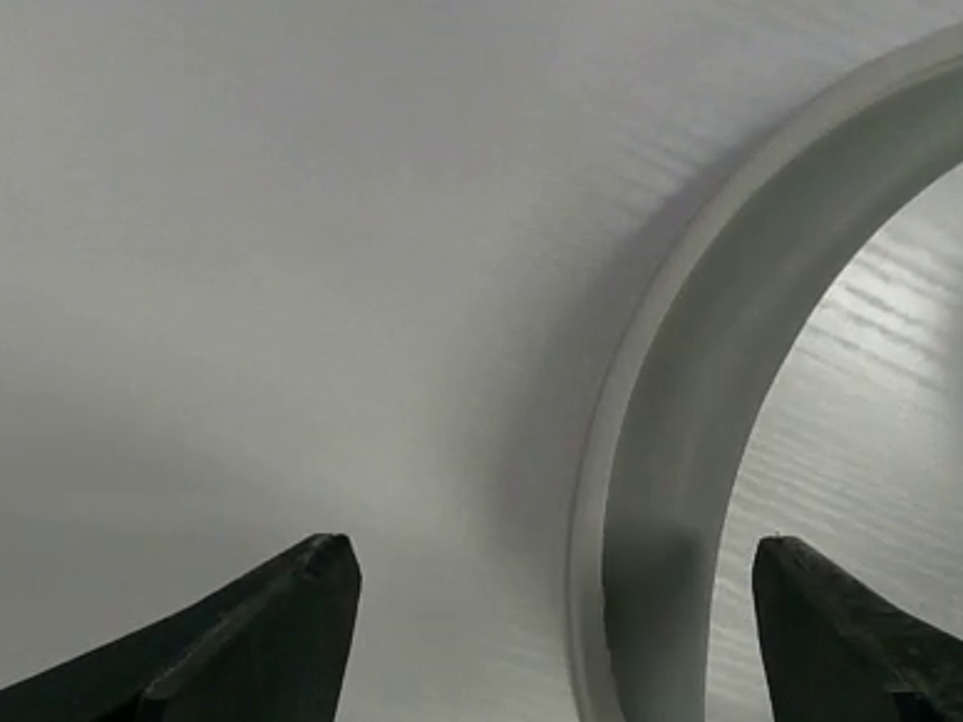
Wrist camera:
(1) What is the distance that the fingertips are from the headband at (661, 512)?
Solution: 27 mm.
